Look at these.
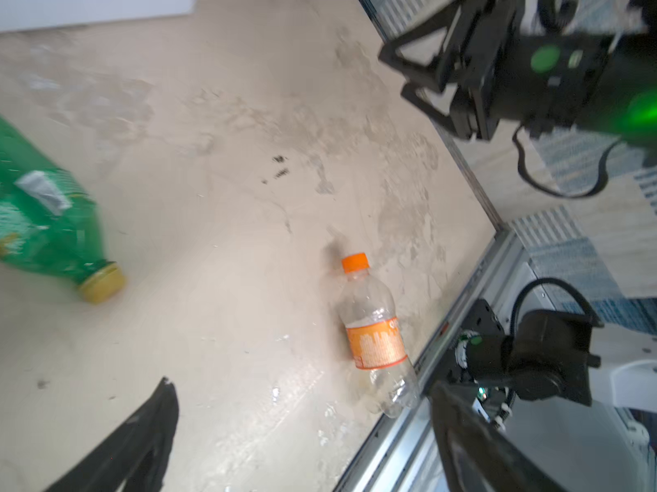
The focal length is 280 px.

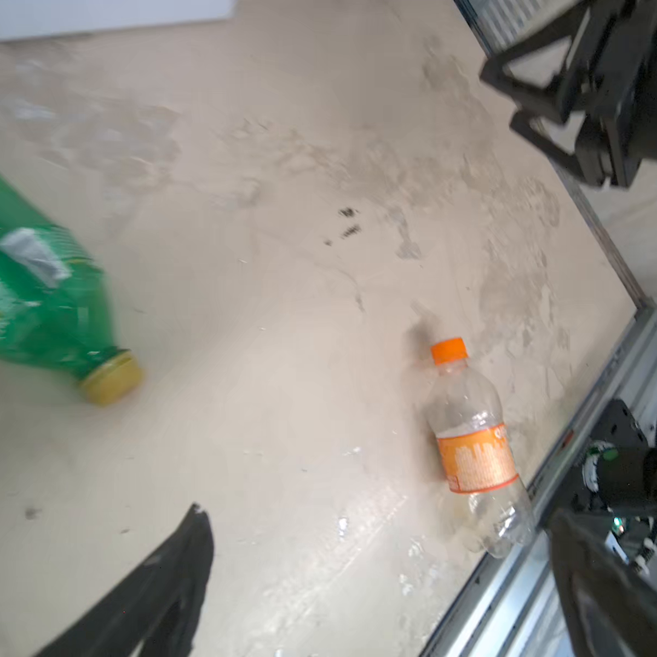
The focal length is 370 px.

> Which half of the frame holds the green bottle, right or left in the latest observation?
Left
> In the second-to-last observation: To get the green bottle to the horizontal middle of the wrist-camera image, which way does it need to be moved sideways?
Right
